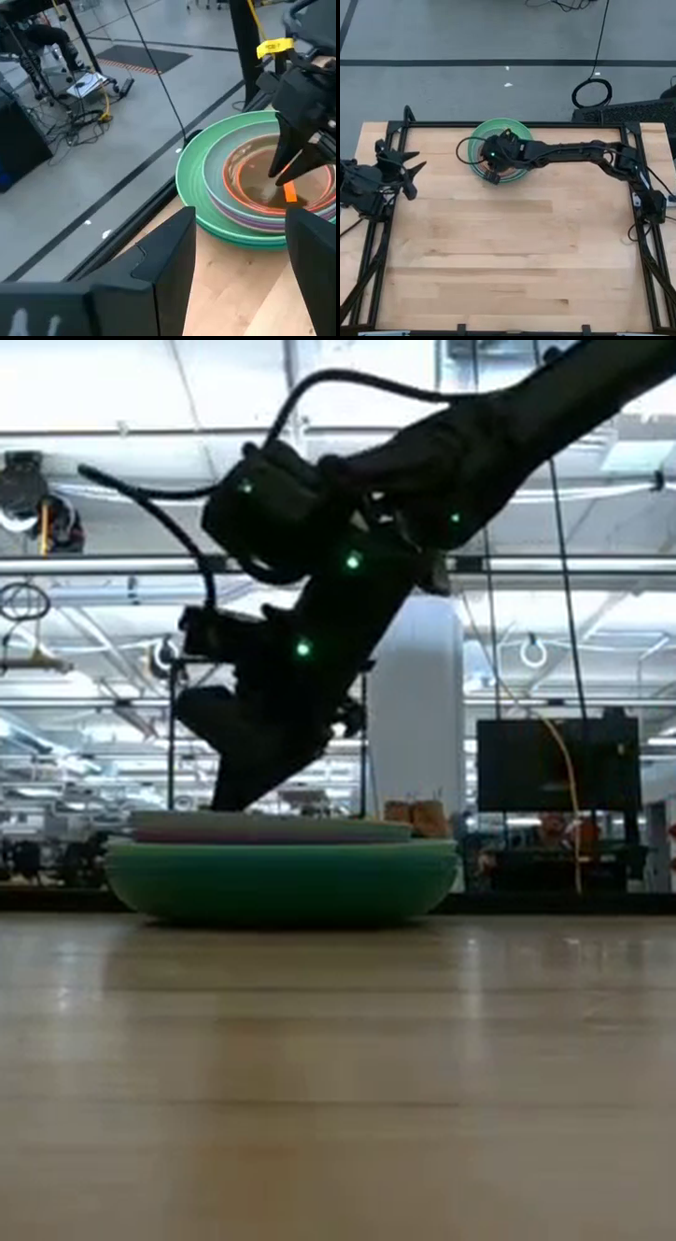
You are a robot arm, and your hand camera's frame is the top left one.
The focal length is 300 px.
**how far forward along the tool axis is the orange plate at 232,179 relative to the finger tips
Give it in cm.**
Around 28.2 cm to go.

